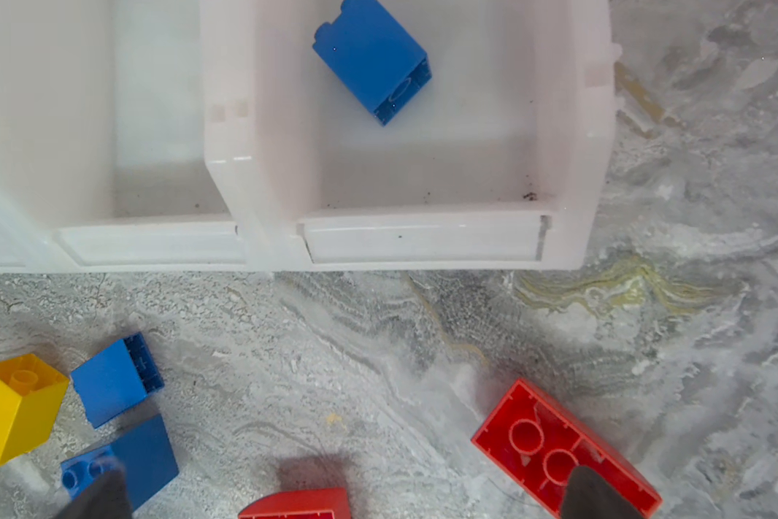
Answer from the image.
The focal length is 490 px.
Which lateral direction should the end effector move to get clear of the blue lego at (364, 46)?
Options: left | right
left
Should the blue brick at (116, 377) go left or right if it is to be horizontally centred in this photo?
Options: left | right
right
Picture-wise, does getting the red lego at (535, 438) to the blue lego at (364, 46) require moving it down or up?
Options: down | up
up
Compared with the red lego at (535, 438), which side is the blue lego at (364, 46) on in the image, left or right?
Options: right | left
left
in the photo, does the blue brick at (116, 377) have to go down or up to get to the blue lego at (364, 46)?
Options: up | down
up
